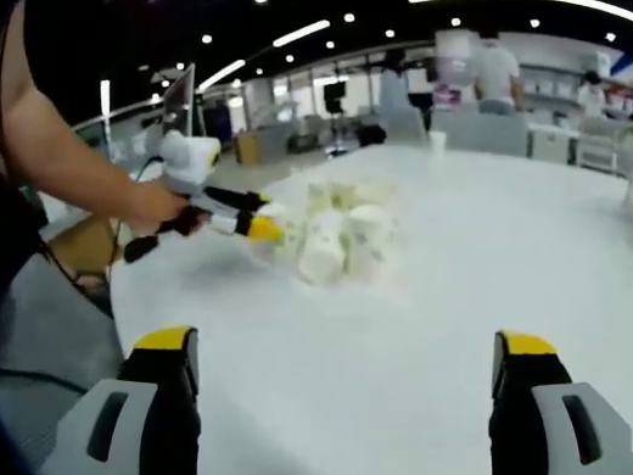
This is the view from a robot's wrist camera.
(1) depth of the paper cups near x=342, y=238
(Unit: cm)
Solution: Around 32.9 cm
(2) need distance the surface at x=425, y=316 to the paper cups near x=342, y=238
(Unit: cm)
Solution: Around 14.1 cm
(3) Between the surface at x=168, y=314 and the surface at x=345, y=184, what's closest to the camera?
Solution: The surface at x=168, y=314
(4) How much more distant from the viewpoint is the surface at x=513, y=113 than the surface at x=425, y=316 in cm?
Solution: Around 131.7 cm
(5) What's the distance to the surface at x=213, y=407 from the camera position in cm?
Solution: Around 18.9 cm
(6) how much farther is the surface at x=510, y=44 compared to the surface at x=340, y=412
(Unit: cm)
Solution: Around 231.7 cm
